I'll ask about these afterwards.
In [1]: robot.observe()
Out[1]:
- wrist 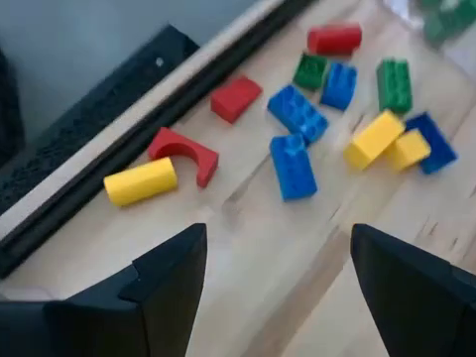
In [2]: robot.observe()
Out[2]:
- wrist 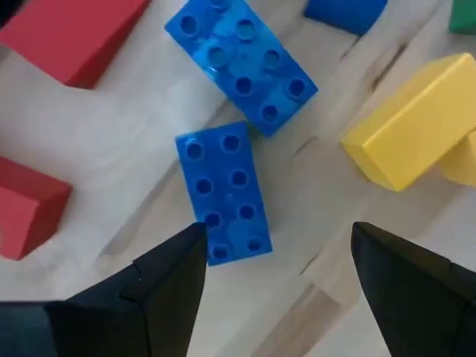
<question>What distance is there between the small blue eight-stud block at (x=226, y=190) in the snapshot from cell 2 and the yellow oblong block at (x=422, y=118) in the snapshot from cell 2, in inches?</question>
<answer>About 3.6 inches, straight-line.</answer>
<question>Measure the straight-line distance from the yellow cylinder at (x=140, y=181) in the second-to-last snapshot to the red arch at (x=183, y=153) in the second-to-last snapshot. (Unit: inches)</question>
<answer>Best guess: 2.1 inches.</answer>
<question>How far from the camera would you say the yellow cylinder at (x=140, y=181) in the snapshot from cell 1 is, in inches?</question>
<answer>11.5 inches, roughly.</answer>
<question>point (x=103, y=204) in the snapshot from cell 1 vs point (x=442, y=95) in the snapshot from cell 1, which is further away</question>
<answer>The farther one is point (x=442, y=95) in the snapshot from cell 1.</answer>
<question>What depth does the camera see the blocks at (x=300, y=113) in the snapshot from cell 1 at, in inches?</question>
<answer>It's 13.4 inches away.</answer>
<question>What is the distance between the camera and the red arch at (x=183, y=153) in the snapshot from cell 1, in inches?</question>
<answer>The camera is 12.7 inches from the red arch at (x=183, y=153) in the snapshot from cell 1.</answer>
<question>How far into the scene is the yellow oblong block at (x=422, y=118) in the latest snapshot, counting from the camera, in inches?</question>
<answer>5.3 inches, roughly.</answer>
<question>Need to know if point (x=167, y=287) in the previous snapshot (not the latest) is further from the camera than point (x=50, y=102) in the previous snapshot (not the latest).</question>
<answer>no</answer>
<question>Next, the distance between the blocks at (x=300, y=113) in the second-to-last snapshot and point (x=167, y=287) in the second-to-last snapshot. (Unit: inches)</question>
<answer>approx 11.7 inches</answer>
